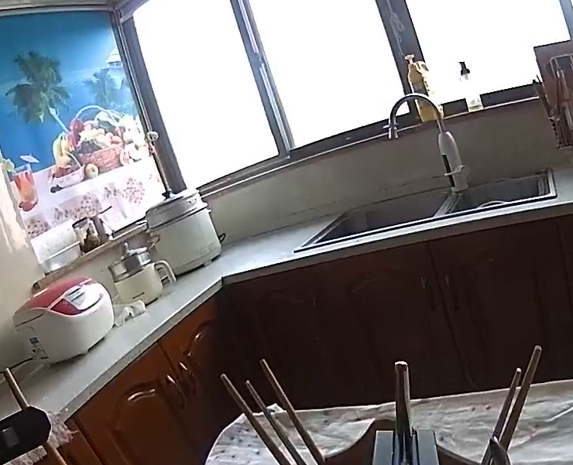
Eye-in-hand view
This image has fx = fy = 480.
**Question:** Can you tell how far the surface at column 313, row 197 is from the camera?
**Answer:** 79.9 in

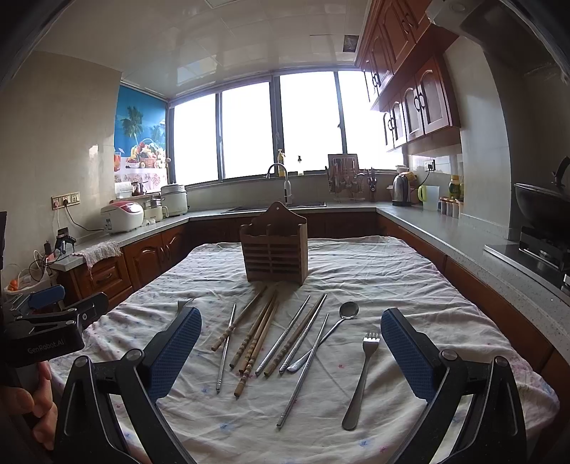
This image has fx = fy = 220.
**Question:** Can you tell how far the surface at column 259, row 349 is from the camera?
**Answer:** 11.6 in

